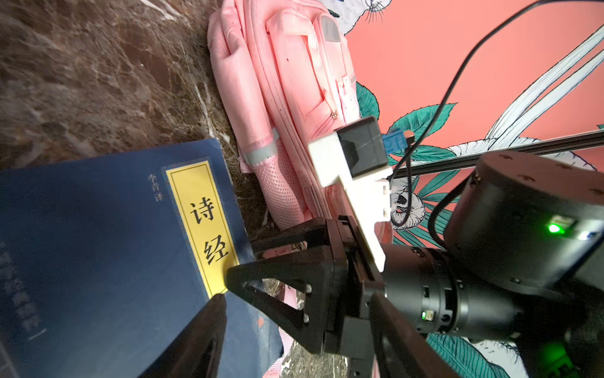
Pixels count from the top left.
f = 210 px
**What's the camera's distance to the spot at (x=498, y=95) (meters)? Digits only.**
0.597

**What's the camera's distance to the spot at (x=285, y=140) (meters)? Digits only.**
0.216

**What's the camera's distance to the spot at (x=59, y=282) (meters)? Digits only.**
0.091

